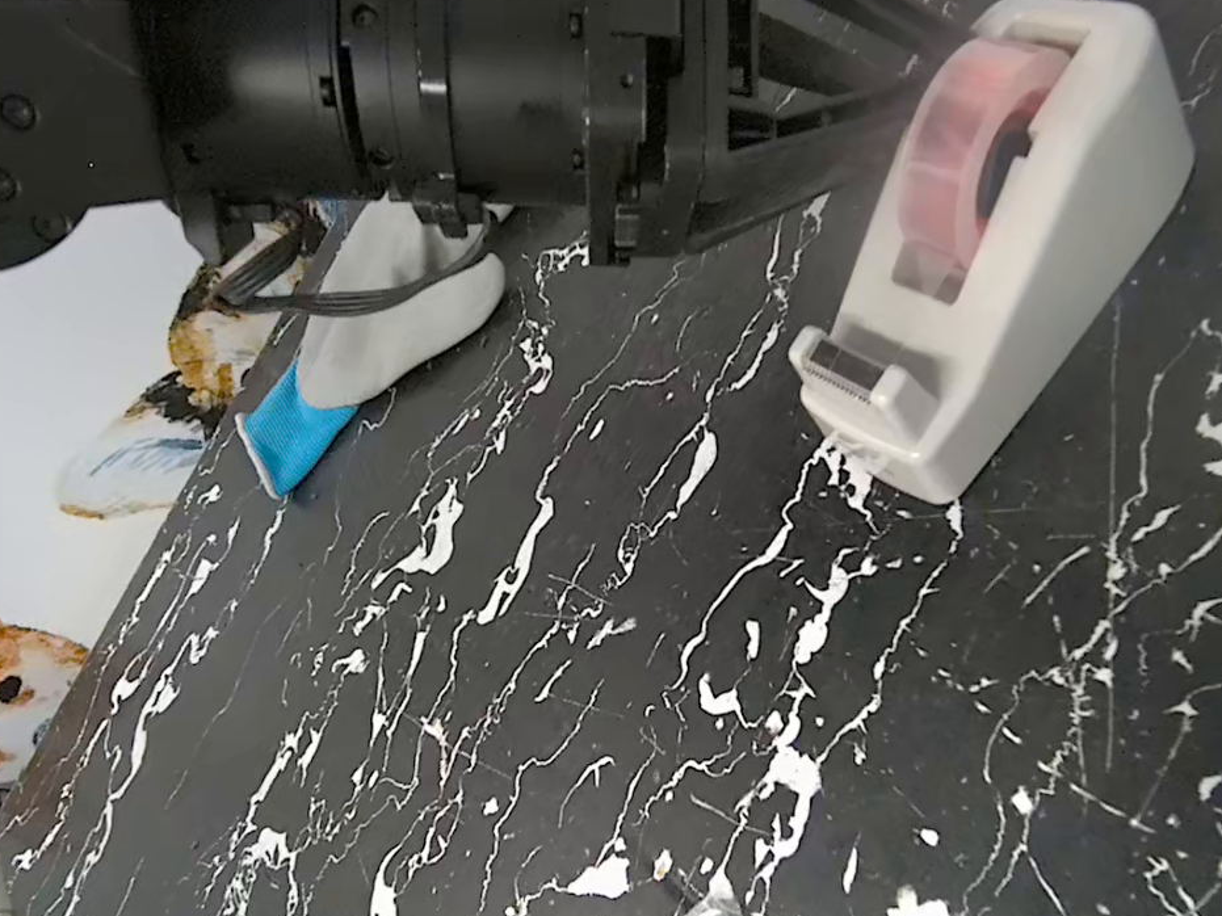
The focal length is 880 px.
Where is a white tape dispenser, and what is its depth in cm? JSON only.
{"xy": [1036, 184], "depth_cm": 20.0}
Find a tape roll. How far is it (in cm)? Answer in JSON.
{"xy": [992, 85], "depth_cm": 20.4}
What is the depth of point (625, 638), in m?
0.299
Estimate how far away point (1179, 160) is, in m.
0.227
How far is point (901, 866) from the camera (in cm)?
22.4
